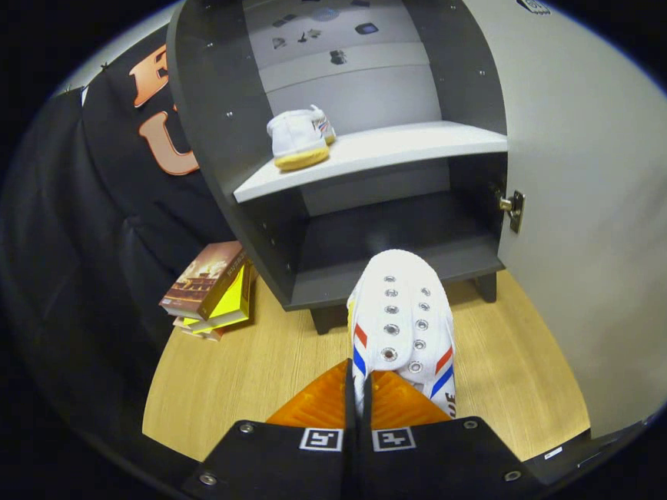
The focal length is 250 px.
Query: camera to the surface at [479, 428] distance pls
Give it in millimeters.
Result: Approx. 53 millimeters
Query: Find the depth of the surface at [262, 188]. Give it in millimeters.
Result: Approx. 271 millimeters
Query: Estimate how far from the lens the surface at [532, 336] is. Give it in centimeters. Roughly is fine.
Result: Approx. 30 centimeters
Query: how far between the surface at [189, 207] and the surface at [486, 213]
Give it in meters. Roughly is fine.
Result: Approx. 0.75 meters
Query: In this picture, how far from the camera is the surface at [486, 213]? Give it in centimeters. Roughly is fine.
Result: Approx. 36 centimeters
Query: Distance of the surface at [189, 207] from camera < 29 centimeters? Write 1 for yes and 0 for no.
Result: 0
